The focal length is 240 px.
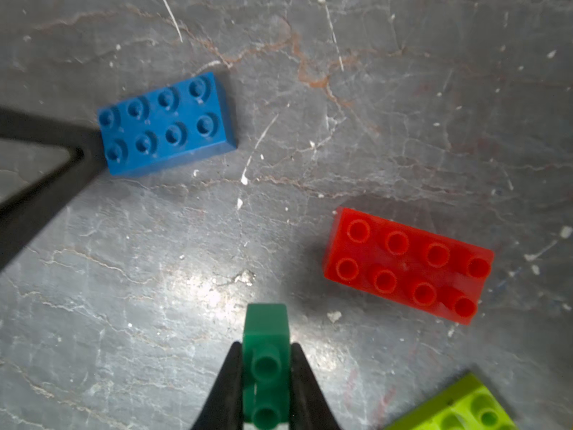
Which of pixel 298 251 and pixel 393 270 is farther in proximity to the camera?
pixel 298 251

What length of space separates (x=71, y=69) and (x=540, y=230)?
0.829 ft

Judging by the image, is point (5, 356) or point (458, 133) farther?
point (5, 356)

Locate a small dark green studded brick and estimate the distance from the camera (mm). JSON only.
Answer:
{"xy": [265, 335], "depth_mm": 80}

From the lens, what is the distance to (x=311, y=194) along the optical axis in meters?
0.124

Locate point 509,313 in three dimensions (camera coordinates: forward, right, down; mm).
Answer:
(120, 104, 43)

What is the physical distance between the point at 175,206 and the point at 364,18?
129 millimetres

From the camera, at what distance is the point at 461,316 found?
100mm

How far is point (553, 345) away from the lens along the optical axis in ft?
0.393

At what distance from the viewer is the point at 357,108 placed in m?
0.120

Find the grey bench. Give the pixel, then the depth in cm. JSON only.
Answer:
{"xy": [161, 316], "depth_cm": 13.3}

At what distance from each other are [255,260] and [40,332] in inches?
5.72

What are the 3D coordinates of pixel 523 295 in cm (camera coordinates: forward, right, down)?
(12.0, 11.0, 3.5)

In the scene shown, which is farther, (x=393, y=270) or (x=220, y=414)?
(x=393, y=270)

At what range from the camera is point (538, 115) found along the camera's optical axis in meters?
0.115

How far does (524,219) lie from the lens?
0.387ft

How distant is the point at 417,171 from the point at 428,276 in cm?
4.6

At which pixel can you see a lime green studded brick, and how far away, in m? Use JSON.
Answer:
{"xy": [460, 406], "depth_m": 0.118}

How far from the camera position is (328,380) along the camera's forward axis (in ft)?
0.420

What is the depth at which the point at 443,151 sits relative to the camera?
118 mm
